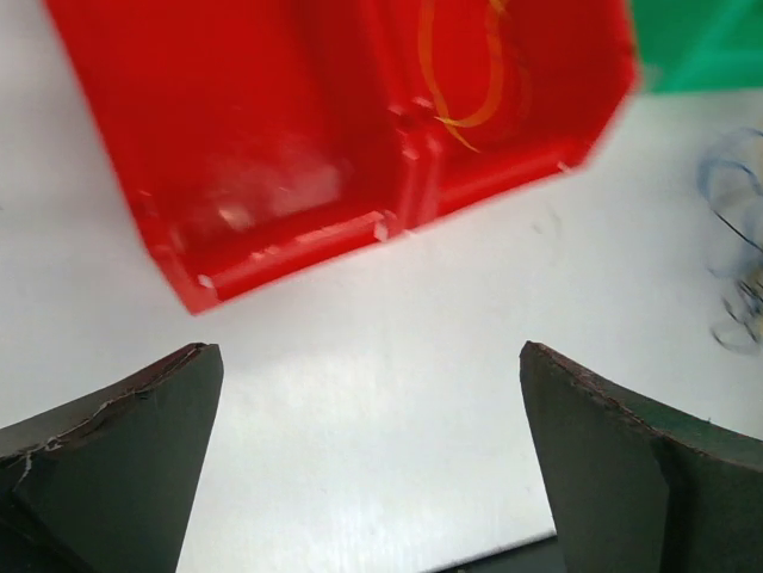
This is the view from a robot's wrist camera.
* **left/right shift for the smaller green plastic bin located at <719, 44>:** 19.6 cm right
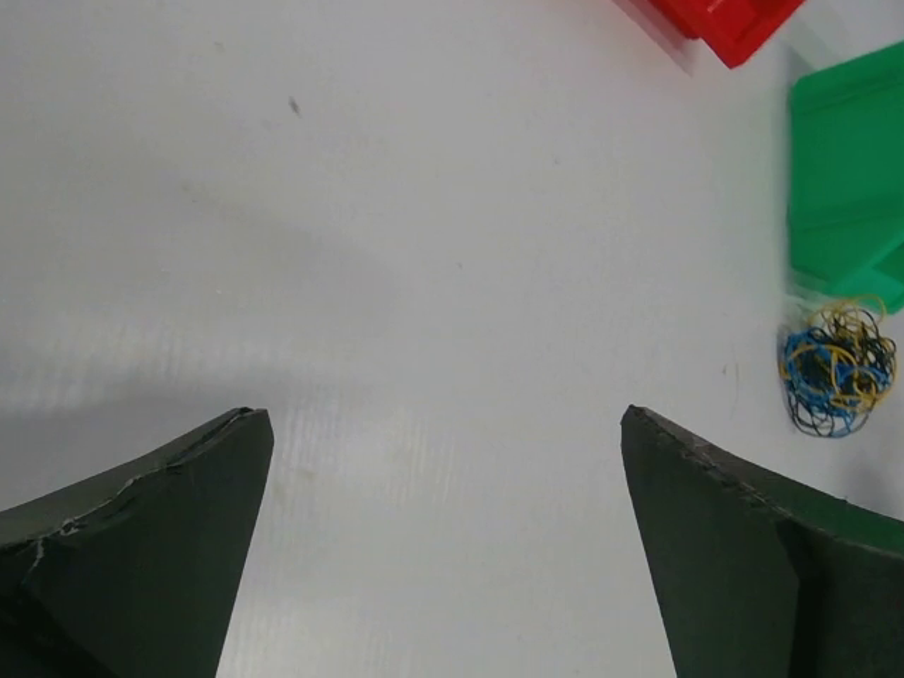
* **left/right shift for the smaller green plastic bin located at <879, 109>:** 28.8 cm right
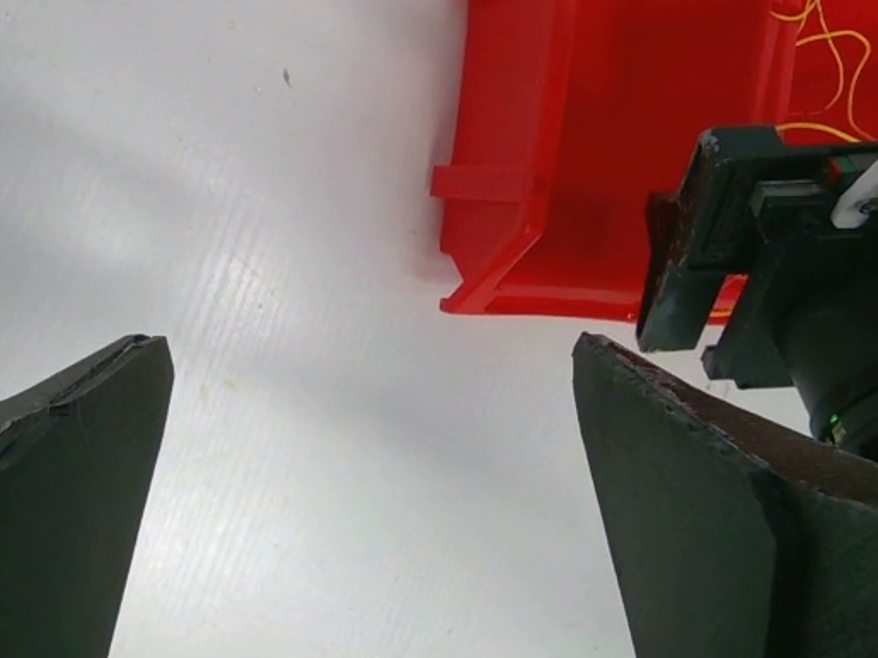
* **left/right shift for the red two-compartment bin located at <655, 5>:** 13.6 cm right
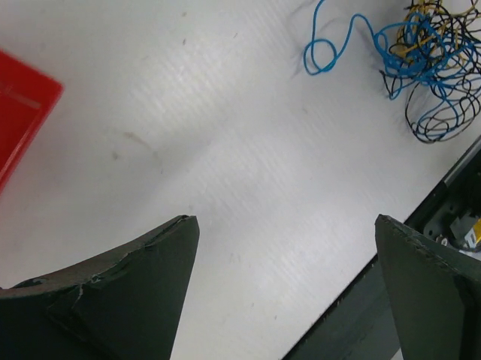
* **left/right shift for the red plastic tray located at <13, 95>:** 12.2 cm left
